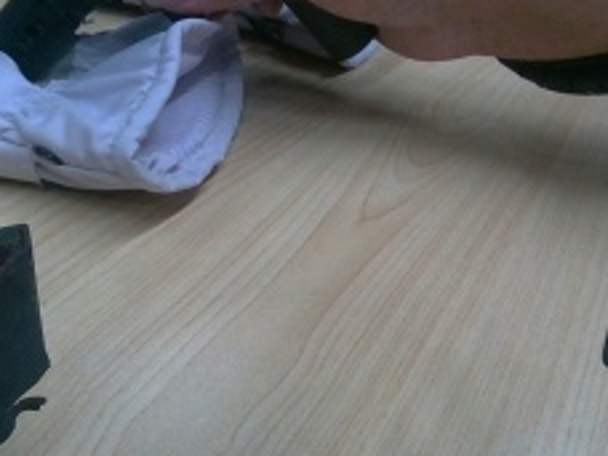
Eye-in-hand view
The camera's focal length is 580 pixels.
(1) what's the real distance pixel (x=241, y=172) to pixel (x=113, y=286)
(in centimeters) Reply in plain English.
Solution: Looks like 7.4 centimetres.
(2) what's the real distance pixel (x=481, y=382) to pixel (x=604, y=308)
(in centimeters) Reply in plain English.
Solution: Looks like 5.9 centimetres.
(3) what's the real distance pixel (x=198, y=358) to pixel (x=516, y=340)
(in centimeters) Reply in plain English.
Solution: Looks like 9.3 centimetres.
(4) What's the depth to pixel (x=481, y=382) in centimeters? Reply in plain English.
Solution: Roughly 15.9 centimetres from the viewpoint.
(5) How far away from the viewer does pixel (x=113, y=286) sit in centimeters? Reply in plain English.
Solution: It's 16.8 centimetres away.
(6) How far does pixel (x=110, y=412) lie from the point of view of this shot in centimeters? Reply in plain English.
Solution: Its depth is about 13.6 centimetres.
(7) What is the range offset of pixel (x=241, y=172) behind pixel (x=516, y=340) in centimeters? Reply in plain English.
Solution: I'd say 4.8 centimetres.
